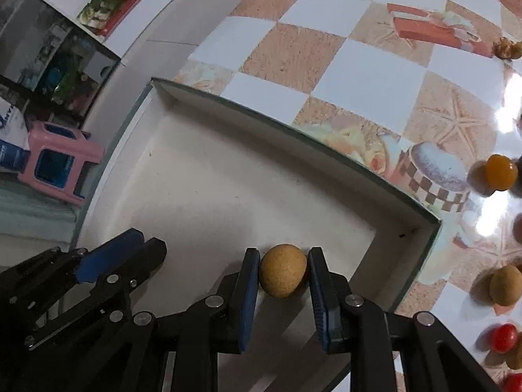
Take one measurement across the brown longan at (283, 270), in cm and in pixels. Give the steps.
Real size ≈ 2.6 cm
Endpoints: (283, 243), (283, 298)
Size in the image = 298 − 243 = 55 px
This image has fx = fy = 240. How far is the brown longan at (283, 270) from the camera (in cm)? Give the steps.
Depth = focal length × real size ÷ size in the image = 240 × 2.6 ÷ 55 = 11.3 cm
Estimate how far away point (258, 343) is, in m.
0.127
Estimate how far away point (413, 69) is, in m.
0.136
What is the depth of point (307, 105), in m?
0.151
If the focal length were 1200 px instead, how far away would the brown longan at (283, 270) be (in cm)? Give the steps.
Depth = focal length × real size ÷ size in the image = 1200 × 2.6 ÷ 55 = 56.7 cm
